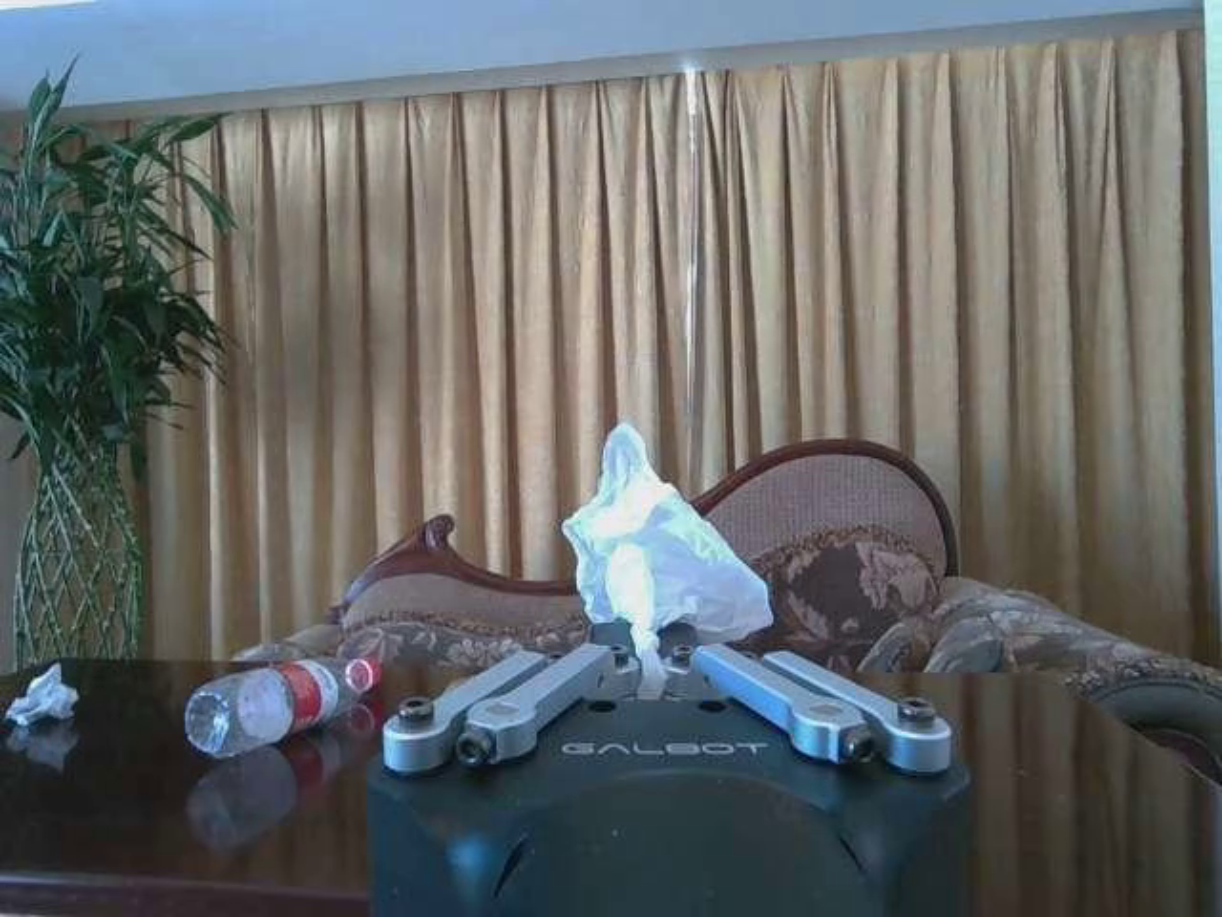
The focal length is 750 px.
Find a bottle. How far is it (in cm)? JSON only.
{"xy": [243, 711], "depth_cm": 59.2}
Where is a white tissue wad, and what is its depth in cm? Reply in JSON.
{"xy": [48, 698], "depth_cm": 70.3}
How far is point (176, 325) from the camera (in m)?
2.215
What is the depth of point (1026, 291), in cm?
246.0
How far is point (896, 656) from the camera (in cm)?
131.3
